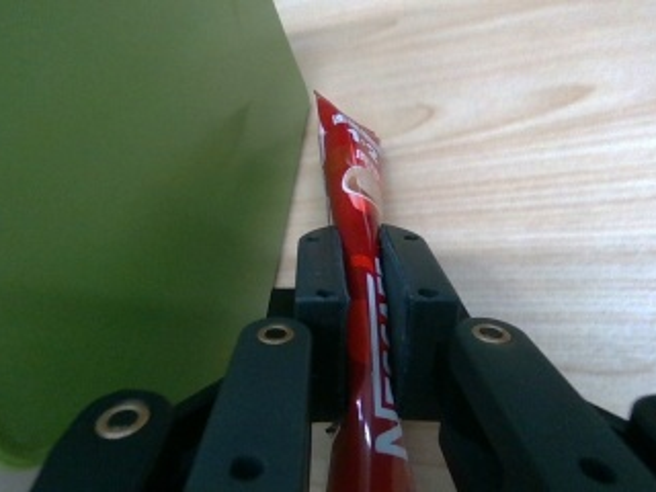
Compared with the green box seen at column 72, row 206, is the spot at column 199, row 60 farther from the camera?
yes
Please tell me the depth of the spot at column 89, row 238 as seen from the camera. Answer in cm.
7.3 cm
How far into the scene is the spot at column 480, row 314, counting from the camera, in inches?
4.7 in
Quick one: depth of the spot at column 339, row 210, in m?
0.111 m
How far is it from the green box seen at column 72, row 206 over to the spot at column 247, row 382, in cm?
4.0 cm
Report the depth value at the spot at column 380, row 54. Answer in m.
0.193 m
